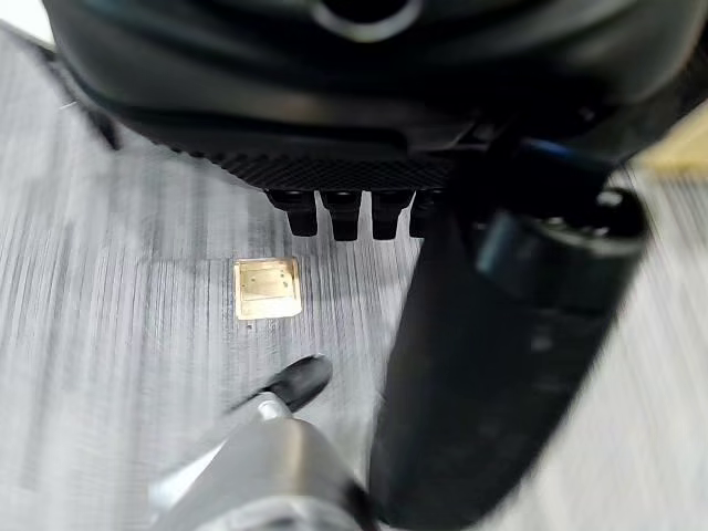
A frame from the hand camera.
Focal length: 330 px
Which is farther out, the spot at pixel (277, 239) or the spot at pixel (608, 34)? the spot at pixel (277, 239)
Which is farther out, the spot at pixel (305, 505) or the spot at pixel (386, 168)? the spot at pixel (305, 505)
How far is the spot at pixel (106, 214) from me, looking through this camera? 657 millimetres
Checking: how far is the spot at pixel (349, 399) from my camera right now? 613 millimetres
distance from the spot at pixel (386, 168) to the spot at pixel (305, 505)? 113 millimetres
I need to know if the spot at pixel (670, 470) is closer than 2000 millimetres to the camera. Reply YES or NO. YES
